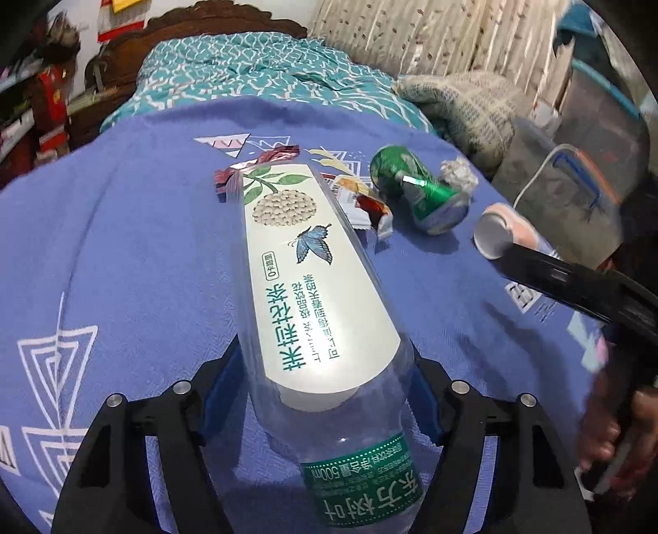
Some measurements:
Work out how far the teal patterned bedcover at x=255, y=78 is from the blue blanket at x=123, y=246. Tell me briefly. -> ~34.7 inches
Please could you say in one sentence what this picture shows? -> The picture shows a black gripper around a clear labelled bottle, with other litter resting on a blue cloth in a bedroom-like setting.
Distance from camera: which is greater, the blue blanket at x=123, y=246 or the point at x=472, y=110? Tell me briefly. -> The point at x=472, y=110, I'd say.
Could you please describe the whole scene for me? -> A black gripper is positioned around a clear plastic bottle with a cream and green label, above a blue cloth with white geometric designs. A crushed green can, a cup and some crumpled wrappers lie nearby on the cloth. Behind them are a teal and white patterned cover, a carved wooden headboard, a patterned curtain and a translucent storage container.
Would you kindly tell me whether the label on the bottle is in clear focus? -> Yes, the label is sharp enough for its larger printed characters to be seen clearly.
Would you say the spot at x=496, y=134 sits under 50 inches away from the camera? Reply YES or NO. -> YES
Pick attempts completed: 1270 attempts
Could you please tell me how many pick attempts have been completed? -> 1270 attempts have been completed.
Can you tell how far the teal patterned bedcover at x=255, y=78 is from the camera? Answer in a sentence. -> It's 26.9 inches away.
